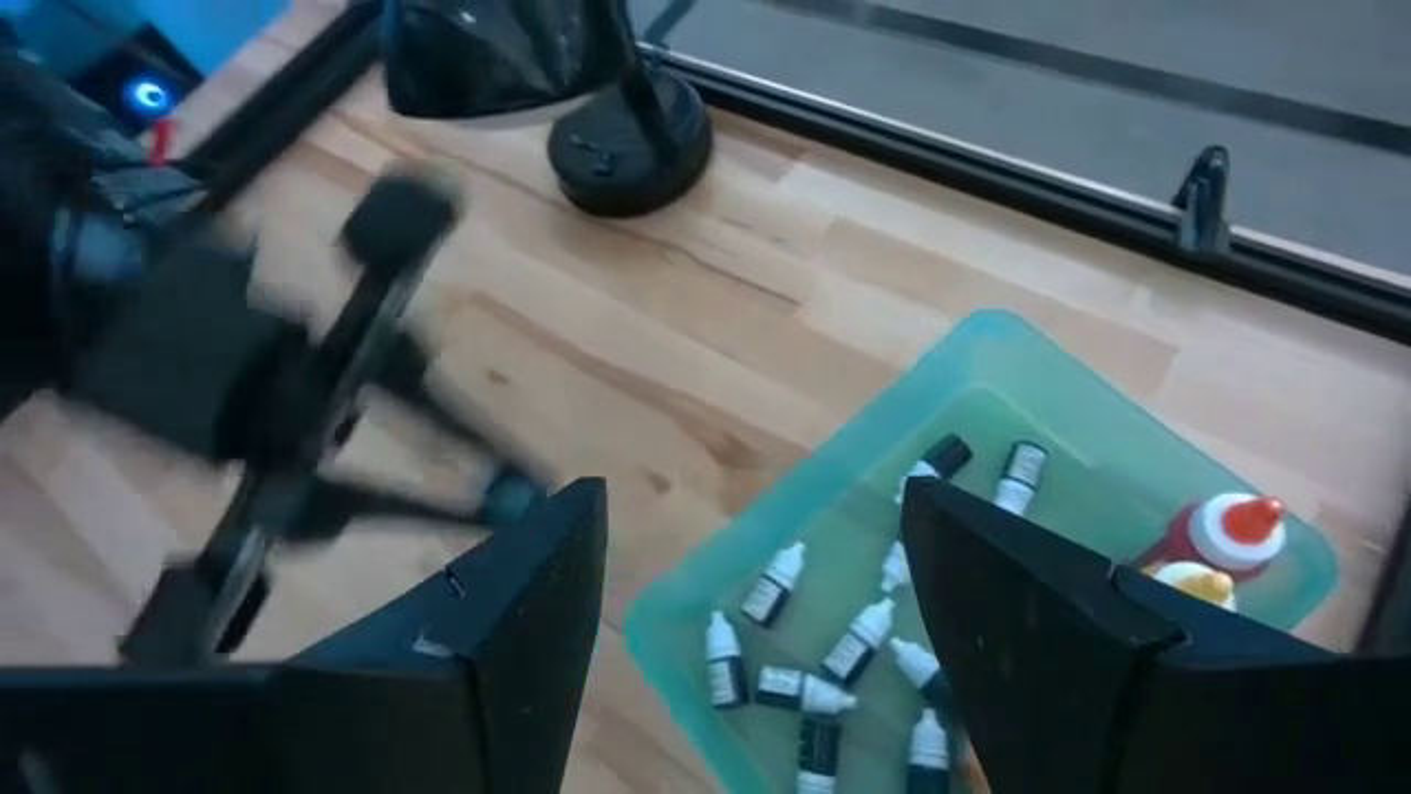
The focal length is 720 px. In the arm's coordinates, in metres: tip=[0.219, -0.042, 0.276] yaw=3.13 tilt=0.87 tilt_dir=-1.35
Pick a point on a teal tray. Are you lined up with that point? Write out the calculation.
Teal tray: at (997, 387)
Going straight down, the gripper lands at: (874, 687)
Error right in the image ≈ 0.086 m
Error up in the image ≈ 0.161 m
Image right, in the arm's axes = (cos(yaw), sin(yaw)) = (cos(3.13), sin(3.13)) = (-1.000, 0.012)
Image up, in the arm's axes = (-sin(yaw), cos(yaw)) = (-0.012, -1.000)
Move = error right · image right + error up · image up = 0.086 · (-1.000, 0.012) + 0.161 · (-0.012, -1.000) = (-0.088, -0.160) m
New position = tip + move = (0.219, -0.042) + (-0.088, -0.160) = (0.131, -0.202) m
Distance to move = √((-0.088)² + (-0.160)²) = 0.183 m
Lined up (within 0.02 m)? 0.183 ≥ 0.02, so no
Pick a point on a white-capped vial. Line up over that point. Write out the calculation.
White-capped vial: at (772, 592)
Going straight down, the gripper lands at: (874, 687)
Error right in the image ≈ -0.049 m
Error up in the image ≈ 0.048 m
Image right, in the arm's axes = (cos(yaw), sin(yaw)) = (cos(3.13), sin(3.13)) = (-1.000, 0.012)
Image up, in the arm's axes = (-sin(yaw), cos(yaw)) = (-0.012, -1.000)
Move = error right · image right + error up · image up = -0.049 · (-1.000, 0.012) + 0.048 · (-0.012, -1.000) = (0.048, -0.049) m
New position = tip + move = (0.219, -0.042) + (0.048, -0.049) = (0.267, -0.091) m
Distance to move = √(0.048² + (-0.049)²) = 0.069 m
Lined up already (within 0.02 m)? 0.069 ≥ 0.02, so no
